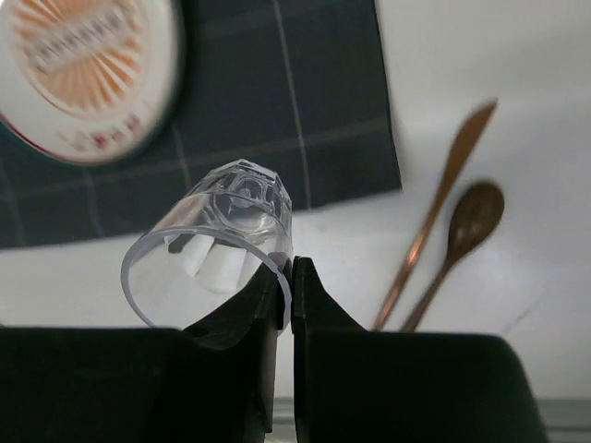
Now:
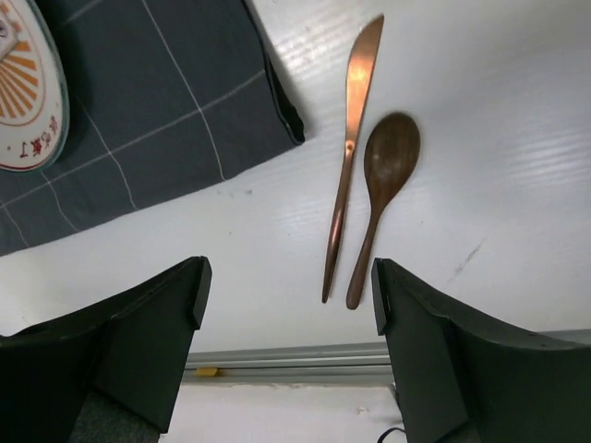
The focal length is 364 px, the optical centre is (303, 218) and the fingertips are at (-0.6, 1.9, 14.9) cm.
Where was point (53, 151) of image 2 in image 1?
[123, 150]
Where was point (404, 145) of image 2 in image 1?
[487, 211]
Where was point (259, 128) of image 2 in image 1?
[362, 167]
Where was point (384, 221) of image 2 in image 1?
[451, 275]
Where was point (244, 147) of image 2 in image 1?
[340, 181]
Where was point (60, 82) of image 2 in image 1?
[164, 86]
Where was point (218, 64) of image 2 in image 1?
[338, 101]
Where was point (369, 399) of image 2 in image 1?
out of view
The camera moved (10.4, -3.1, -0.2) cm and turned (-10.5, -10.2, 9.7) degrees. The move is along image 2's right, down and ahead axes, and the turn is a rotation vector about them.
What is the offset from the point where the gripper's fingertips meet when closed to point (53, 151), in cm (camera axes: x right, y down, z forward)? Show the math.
Same point in image 1: (123, 150)
Lens distortion: small
Corrected for the turn = (123, 150) rotated by (10.5, 10.2, -9.7) degrees = (178, 111)
Disparity in x = 178 - 53 = 125 px
Pixels from centre = 178 - 303 = -125 px
Depth = (focal length × move right - pixels from centre × move ahead) / disparity = (364 × 10.4 - (-125) × (-0.2)) / 125 = (3785.6 - 25) / 125 = 3760.6 / 125 = 30.1 cm
Right of the camera ≈ -21.1 cm
Down from the camera ≈ -5.6 cm
Offset = (right, down, depth) - fingertips = (-21.1, -5.6, 30.1) - (-0.6, 1.9, 14.9) = (-20.5, -7.5, 15.2) cm
If I closed now, would that point be between the fingertips? no
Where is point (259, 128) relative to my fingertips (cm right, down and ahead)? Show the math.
Same point in image 1: (362, 167)
Lens distortion: small
Corrected for the turn = (362, 167) rotated by (10.5, 10.2, -9.7) degrees = (419, 76)
Disparity in x = 419 - 259 = 160 px
Pixels from centre = 419 - 303 = 116 px
Depth = (focal length × move right - pixels from centre × move ahead) / disparity = (364 × 10.4 - 116 × (-0.2)) / 160 = (3785.6 - (-23.2)) / 160 = 3808.8 / 160 = 23.8 cm
Right of the camera = (x - centre x) × depth / focal length = (259 - 303) × 23.8 / 364 = -2.9 cm
Down from the camera = (y - centre y) × depth / focal length = (128 - 218) × 23.8 / 364 = -5.9 cm
Offset = (right, down, depth) - fingertips = (-2.9, -5.9, 23.8) - (-0.6, 1.9, 14.9) = (-2.3, -7.8, 8.9) cm
If I closed now, would that point be between the fingertips? no
